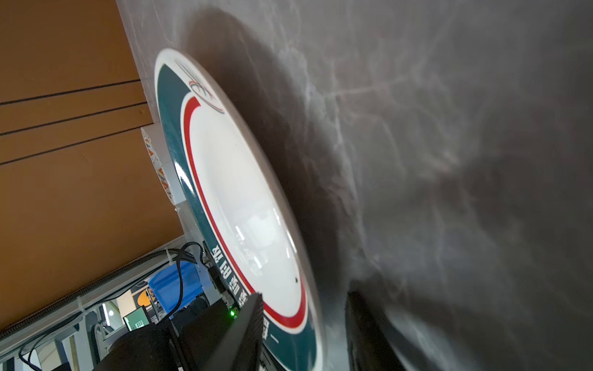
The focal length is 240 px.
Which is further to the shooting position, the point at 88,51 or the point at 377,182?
the point at 88,51

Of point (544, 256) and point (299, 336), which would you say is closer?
point (544, 256)

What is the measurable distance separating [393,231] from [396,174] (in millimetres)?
17

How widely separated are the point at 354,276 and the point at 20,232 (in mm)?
537

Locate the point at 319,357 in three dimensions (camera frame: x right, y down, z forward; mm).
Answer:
(9, 61, 97)

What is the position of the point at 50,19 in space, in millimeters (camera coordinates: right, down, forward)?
(-270, -171, 263)

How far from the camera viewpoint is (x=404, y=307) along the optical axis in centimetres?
7.7

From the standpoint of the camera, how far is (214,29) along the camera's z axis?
10.5 cm

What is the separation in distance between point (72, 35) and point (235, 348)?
0.384m

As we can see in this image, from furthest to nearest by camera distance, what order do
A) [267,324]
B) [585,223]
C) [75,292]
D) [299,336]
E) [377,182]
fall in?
[75,292] > [267,324] > [299,336] > [377,182] > [585,223]

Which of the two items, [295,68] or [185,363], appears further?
[185,363]

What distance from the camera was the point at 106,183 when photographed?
1.393ft

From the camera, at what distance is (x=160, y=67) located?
127mm

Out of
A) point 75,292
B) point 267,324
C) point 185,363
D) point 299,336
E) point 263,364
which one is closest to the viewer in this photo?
point 299,336

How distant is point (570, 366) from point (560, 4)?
0.058 m

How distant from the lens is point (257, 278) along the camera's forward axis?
0.175 m

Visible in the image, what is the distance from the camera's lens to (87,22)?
11.01 inches

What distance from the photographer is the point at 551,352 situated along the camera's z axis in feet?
0.157

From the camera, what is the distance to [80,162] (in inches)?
14.90

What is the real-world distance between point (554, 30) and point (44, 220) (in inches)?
22.65

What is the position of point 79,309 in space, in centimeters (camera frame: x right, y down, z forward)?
(-43.6, 23.2, 52.3)

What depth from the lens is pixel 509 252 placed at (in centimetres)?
4.6

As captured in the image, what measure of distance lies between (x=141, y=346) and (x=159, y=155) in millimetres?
175
